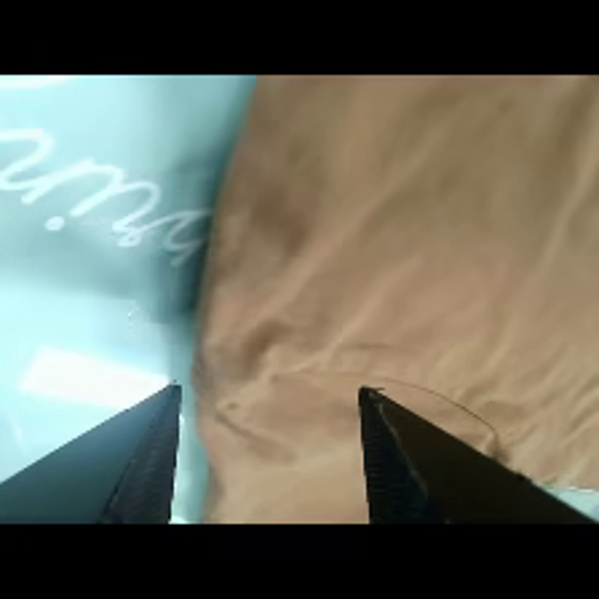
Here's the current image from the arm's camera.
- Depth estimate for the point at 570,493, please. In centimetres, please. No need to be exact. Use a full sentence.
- Looking through the camera, the point at 570,493 is about 46 cm away.
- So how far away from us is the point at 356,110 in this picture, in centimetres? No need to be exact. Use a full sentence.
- The camera is separated from the point at 356,110 by 18 cm.
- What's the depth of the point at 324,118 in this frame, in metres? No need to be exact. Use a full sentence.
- The distance from the camera to the point at 324,118 is 0.18 m.
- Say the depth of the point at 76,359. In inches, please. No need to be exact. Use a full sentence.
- The z-distance from the camera to the point at 76,359 is 7 in.
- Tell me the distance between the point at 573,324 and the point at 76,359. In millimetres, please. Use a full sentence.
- A straight line from the point at 573,324 to the point at 76,359 would be 249 mm long.
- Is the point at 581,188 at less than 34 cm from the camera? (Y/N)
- Y
